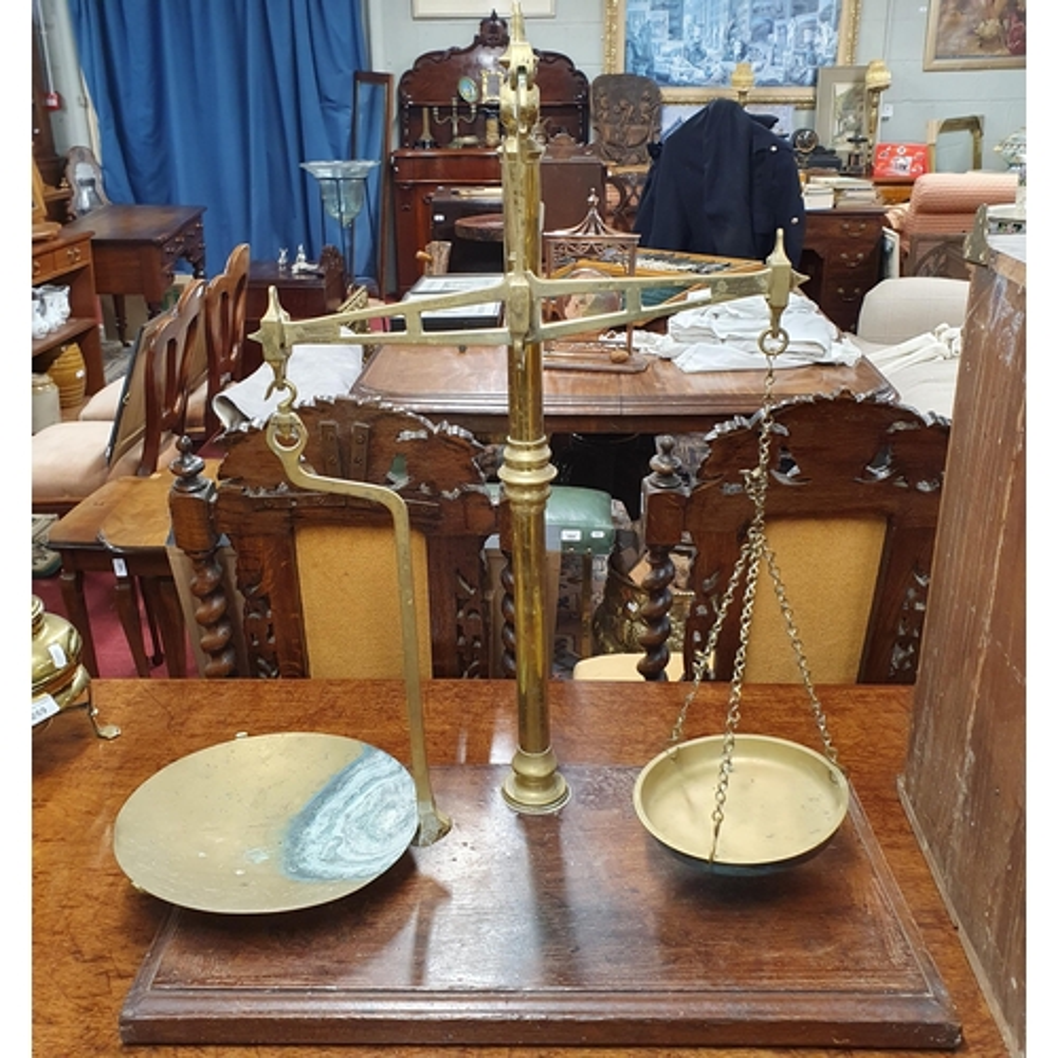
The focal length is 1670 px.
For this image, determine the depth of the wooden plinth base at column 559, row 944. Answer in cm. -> 110.3 cm
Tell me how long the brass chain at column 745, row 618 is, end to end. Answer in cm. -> 40.6 cm
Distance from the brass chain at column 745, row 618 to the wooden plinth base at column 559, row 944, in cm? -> 25.9 cm
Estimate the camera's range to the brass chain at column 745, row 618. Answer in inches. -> 46.2 in
